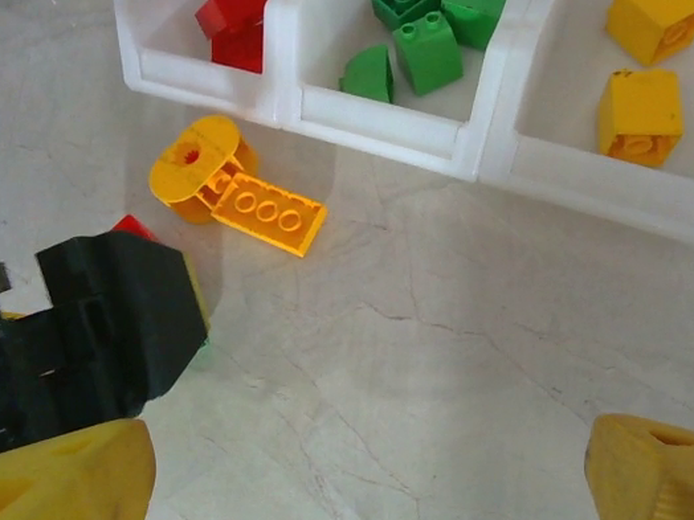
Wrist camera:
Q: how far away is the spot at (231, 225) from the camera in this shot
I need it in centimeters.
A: That's 31.2 centimeters.
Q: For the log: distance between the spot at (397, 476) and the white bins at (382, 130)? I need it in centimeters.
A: They're about 17.8 centimeters apart.
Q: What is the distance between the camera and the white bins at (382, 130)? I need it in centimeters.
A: Roughly 28.0 centimeters from the viewpoint.
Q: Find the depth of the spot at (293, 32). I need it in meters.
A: Its depth is about 0.274 meters.
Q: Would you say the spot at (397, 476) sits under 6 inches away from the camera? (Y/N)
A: N
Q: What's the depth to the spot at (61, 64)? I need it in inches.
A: Around 16.2 inches.
